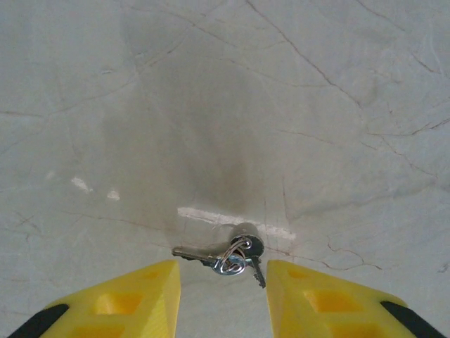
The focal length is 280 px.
| end effector approach offset of the key at <225, 258> | 0.7 inches |
